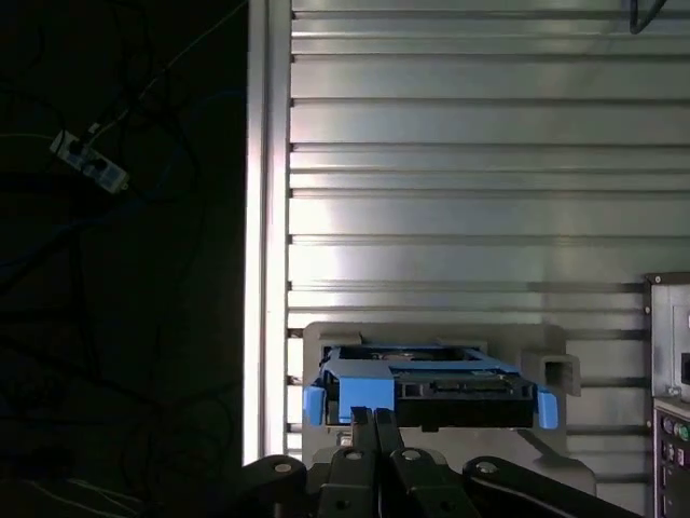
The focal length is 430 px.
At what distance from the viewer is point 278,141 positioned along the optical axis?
36.8 cm

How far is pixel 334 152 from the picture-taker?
36.8 centimetres

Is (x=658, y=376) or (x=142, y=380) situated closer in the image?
(x=658, y=376)

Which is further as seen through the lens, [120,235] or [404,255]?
[120,235]

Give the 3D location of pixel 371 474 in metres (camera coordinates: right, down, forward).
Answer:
(0.006, 0.049, 0.099)

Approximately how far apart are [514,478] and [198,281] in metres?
1.18

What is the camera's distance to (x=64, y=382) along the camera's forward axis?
1181 millimetres

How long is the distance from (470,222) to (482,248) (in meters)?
0.02

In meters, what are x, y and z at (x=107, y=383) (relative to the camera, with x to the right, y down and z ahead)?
(-0.665, 0.333, 1.182)

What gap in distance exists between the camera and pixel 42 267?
3.889 feet

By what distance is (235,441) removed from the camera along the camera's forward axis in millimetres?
1180

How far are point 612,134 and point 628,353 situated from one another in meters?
0.19

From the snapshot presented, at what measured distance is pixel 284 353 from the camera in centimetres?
36.1

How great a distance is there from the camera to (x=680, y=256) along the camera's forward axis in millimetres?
361

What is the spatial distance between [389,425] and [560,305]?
0.919 ft

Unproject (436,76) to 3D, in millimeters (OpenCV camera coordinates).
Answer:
(79, -164, 370)

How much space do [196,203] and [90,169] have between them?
0.31 metres

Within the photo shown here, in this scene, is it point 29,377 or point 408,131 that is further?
point 29,377

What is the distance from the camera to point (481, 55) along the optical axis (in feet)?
1.22

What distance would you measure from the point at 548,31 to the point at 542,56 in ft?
0.08

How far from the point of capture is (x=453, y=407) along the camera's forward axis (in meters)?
0.20
